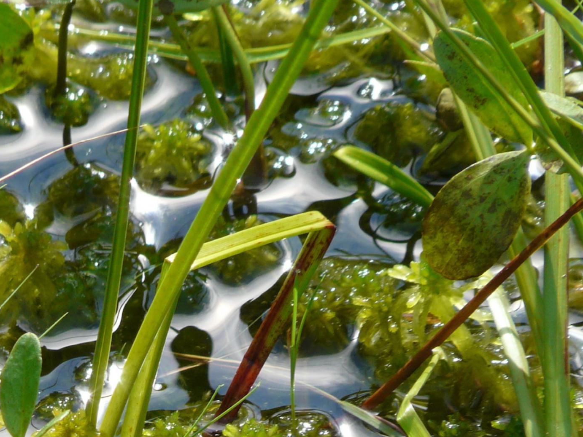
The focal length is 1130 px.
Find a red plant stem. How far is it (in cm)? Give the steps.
Pixel: (274, 323)
Edge pixels: (219, 422), (331, 224)
Apparent span = √((331 - 219)² + (422 - 224)²) = 227 px
Physical span ≈ 7.2 cm
Depth = focal length × physical span / apparent span = 1130 × 7.2 / 227 = 35.8 cm
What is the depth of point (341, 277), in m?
0.40
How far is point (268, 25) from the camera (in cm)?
46.5
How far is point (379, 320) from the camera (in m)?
0.38
